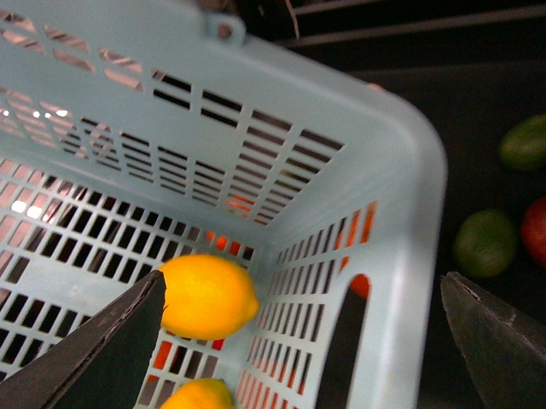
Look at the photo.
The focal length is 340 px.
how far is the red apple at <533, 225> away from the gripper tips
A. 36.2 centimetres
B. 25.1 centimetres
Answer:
A
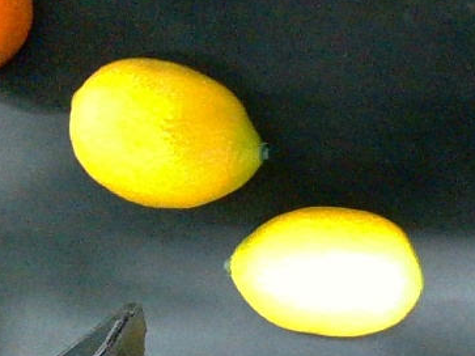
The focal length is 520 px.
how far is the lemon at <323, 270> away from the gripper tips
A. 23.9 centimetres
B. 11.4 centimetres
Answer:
B
